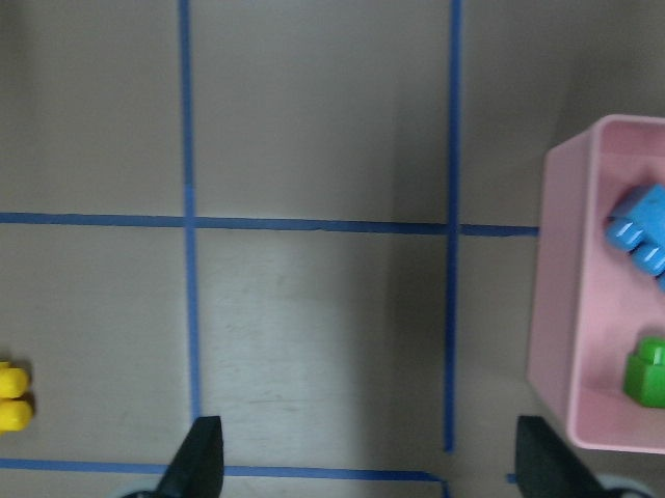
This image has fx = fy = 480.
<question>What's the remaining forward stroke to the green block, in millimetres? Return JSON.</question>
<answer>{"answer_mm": 254}</answer>
